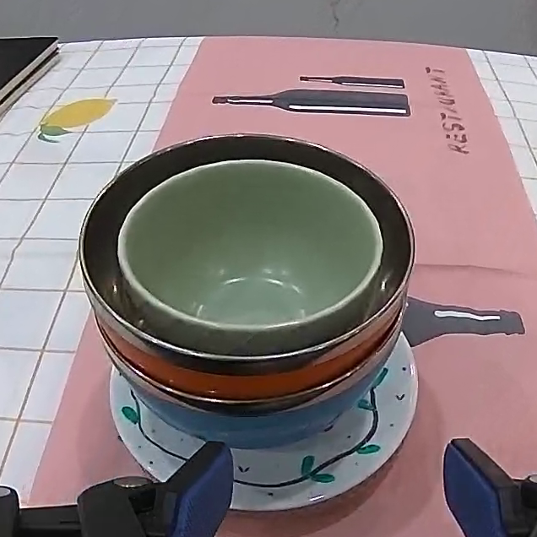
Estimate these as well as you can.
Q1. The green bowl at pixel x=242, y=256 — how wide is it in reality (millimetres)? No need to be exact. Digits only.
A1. 98

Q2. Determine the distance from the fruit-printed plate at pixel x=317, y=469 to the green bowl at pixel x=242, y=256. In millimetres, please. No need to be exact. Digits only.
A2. 100

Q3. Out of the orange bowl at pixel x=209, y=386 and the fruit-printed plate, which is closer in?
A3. orange bowl

